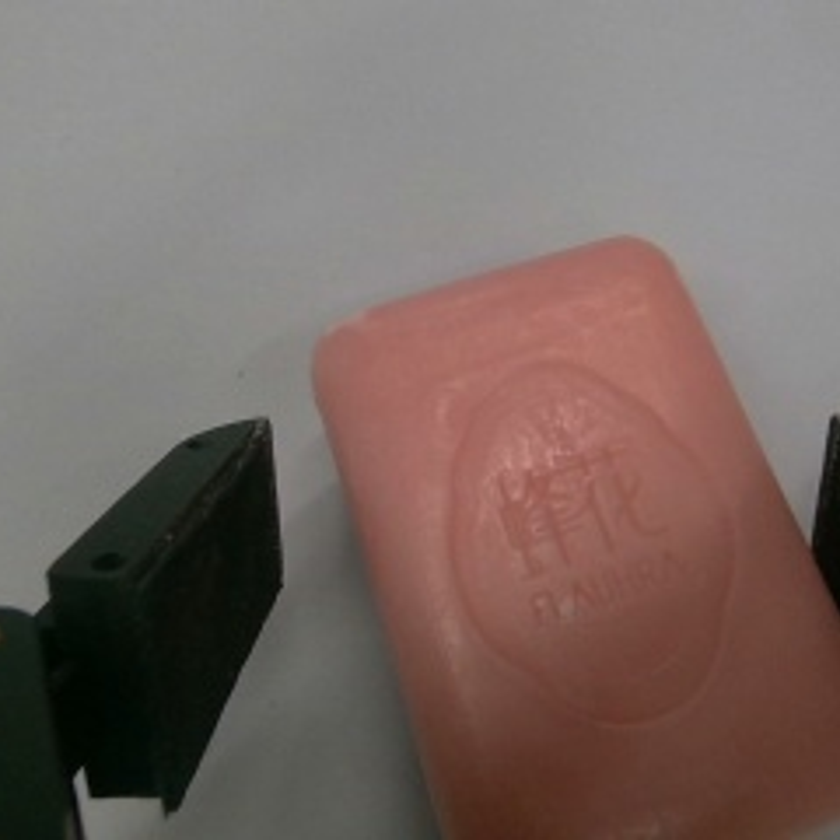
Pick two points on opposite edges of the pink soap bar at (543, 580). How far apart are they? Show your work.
True size ≈ 4.9 cm
Endpoints: (390, 625), (787, 511)
Size in the image = √((787 − 390)² + (625 − 511)²) = 413 px
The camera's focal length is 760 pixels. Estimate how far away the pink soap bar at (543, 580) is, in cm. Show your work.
Depth = focal length × true size / size in the image = 760 × 4.9 / 413 = 9.0 cm
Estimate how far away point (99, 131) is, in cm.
14.1
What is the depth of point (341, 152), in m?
0.14
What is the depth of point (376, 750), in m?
0.11
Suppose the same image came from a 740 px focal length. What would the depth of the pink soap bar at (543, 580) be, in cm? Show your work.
Depth = focal length × true size / size in the image = 740 × 4.9 / 413 = 8.8 cm
